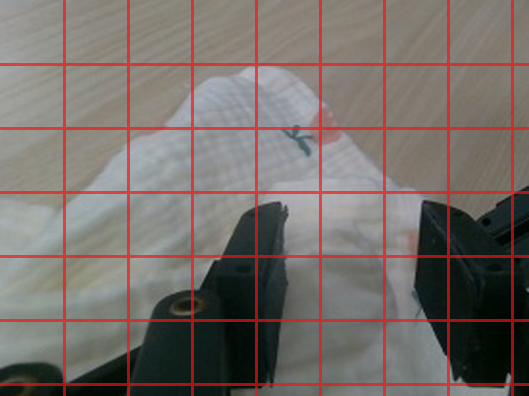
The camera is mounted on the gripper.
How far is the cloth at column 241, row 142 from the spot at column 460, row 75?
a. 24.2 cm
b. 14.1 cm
b.
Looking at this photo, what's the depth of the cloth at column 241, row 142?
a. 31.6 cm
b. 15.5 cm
b.
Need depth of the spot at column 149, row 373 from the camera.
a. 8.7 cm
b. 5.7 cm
b.
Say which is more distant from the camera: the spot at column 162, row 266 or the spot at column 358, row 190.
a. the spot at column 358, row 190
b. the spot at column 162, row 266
a.
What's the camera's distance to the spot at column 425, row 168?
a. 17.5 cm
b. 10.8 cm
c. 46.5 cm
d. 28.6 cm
a.
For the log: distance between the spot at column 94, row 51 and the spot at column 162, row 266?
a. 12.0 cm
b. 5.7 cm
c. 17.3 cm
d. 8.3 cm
a.
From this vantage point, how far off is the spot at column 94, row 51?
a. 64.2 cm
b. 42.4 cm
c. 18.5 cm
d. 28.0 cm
c.
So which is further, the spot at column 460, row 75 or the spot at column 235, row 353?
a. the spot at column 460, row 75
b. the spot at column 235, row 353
a.
